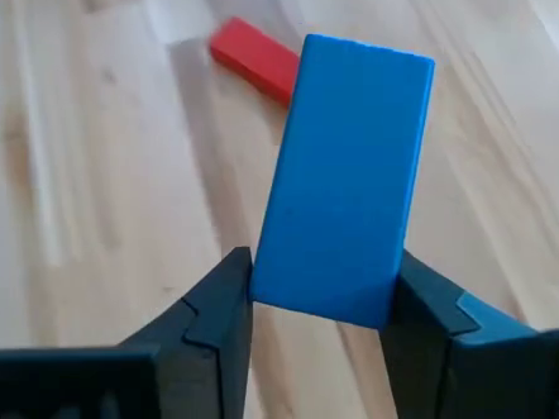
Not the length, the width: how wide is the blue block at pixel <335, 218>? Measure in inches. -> Somewhere near 1.1 in.
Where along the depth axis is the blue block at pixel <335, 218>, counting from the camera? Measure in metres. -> About 0.086 m from the camera.
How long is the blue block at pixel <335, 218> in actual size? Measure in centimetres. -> I make the blue block at pixel <335, 218> about 5.9 cm.
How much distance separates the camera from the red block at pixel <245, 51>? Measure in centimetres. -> The camera is 23.0 cm from the red block at pixel <245, 51>.
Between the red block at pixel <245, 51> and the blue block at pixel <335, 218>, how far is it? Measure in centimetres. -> approx 16.9 cm
